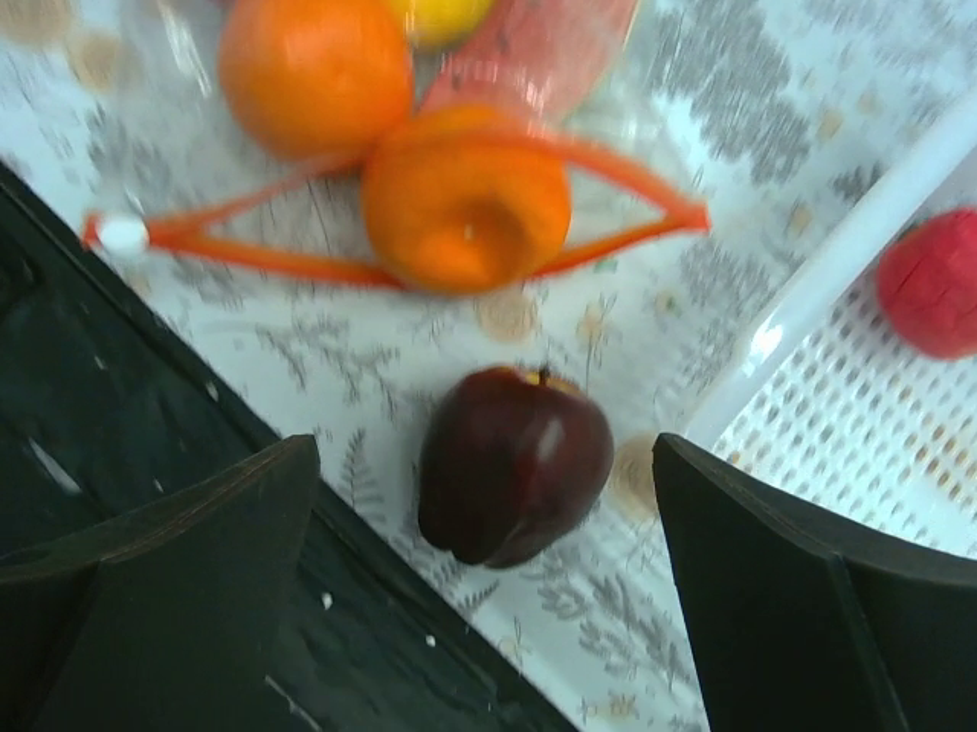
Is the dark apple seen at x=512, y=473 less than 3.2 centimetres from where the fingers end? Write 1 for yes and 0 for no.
0
